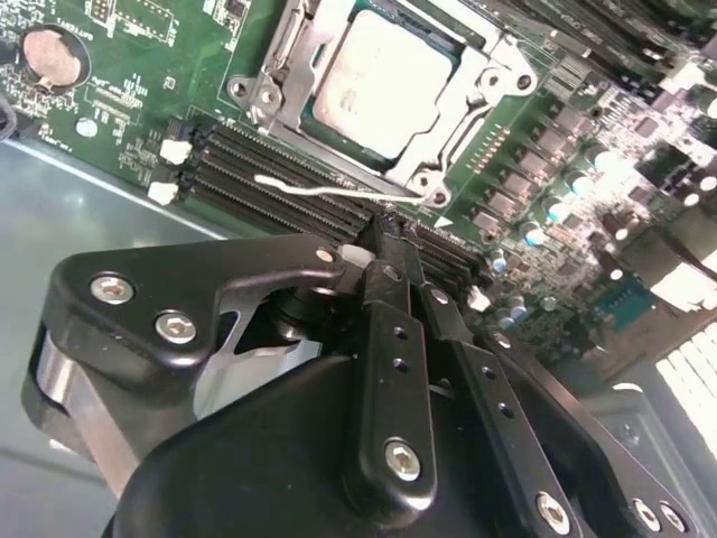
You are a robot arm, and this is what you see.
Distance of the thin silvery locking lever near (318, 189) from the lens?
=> 19.4 centimeters
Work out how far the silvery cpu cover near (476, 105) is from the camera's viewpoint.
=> 16.9 centimeters
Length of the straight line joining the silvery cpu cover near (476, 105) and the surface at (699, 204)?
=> 10.8 centimeters
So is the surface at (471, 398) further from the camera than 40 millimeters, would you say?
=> yes
